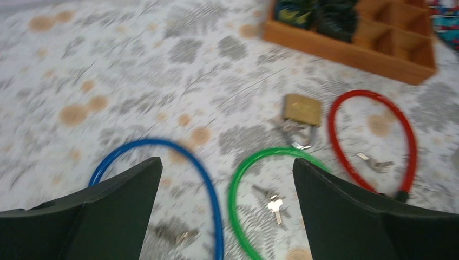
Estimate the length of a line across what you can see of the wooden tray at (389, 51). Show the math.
Real size ~ 33.2 cm
Edge pixels: (273, 42), (431, 42)
Size in the image = 431 - 273 = 158 px
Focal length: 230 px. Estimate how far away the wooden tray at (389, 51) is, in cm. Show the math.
Distance from the camera = focal length * real size / size in the image = 230 * 33.2 / 158 = 48.3 cm
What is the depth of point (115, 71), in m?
0.41
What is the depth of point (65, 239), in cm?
6.3
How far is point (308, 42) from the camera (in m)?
0.45
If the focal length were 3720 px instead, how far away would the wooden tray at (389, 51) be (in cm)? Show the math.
Distance from the camera = focal length * real size / size in the image = 3720 * 33.2 / 158 = 781.7 cm
